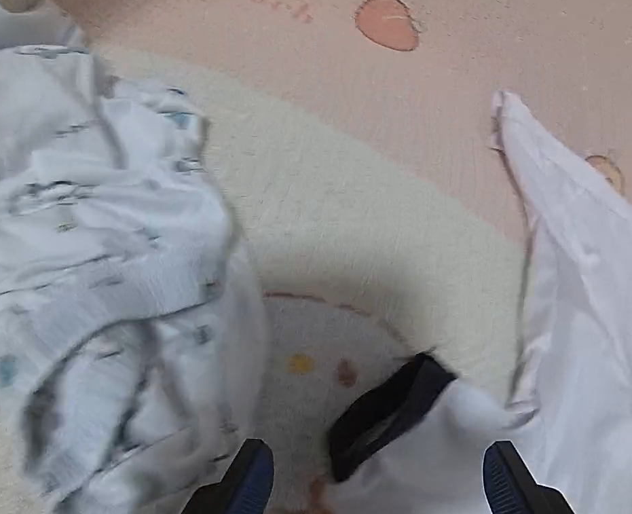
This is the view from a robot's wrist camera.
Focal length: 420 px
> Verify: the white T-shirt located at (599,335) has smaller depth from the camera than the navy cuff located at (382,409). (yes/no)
No
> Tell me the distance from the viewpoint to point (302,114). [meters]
About 0.266 meters
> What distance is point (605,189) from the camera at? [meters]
About 0.351 meters
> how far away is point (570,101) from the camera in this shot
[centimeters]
About 35.3 centimeters
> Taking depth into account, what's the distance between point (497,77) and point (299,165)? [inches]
About 9.5 inches
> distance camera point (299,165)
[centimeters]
About 24.2 centimeters
